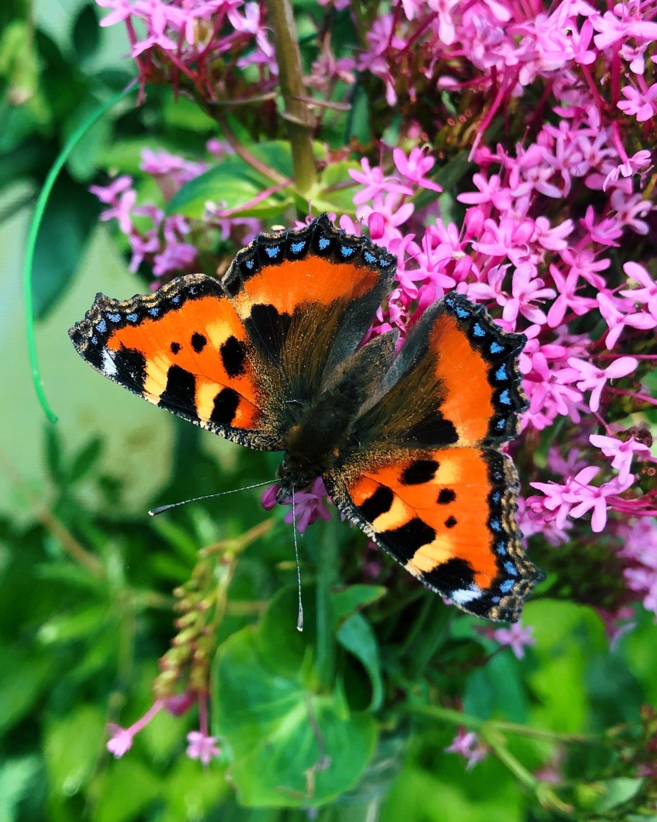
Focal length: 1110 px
Comparing the spot at <647, 482> with the spot at <253, 705>, the object at greater depth is the spot at <253, 705>.
Given the spot at <536, 32> and the green leaf located at <285, 732>, the farther one from the lens is the green leaf located at <285, 732>.
The distance from the camera to the flower stem located at <324, 603> is 118mm.
The depth of the spot at <335, 373> is 123mm.
